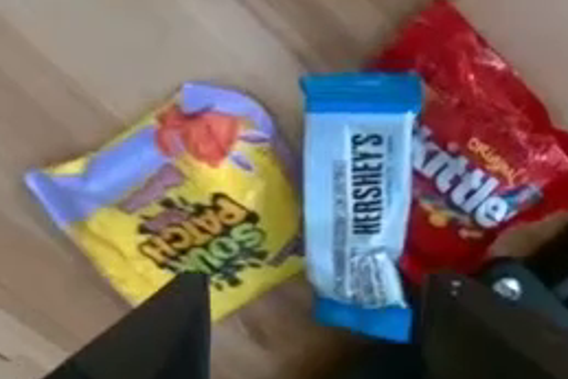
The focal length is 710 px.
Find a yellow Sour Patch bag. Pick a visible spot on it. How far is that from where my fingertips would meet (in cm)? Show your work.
Where the fingertips would meet: pixel (328, 299), depth ≈ 10.9 cm
Yellow Sour Patch bag: pixel (178, 211), depth ≈ 21.7 cm
Ahead = object depth − fingertip depth = 21.7 − 10.9 = 10.8 cm
Right of the fingertips ≈ -3.5 cm
Down from the fingertips ≈ -0.9 cm
Total distance = √(ahead² + right² + down²) = √(10.8² + (-3.5)² + (-0.9)²) = 11.4 cm
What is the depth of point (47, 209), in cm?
22.6
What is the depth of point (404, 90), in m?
0.20
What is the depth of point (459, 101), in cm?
20.7
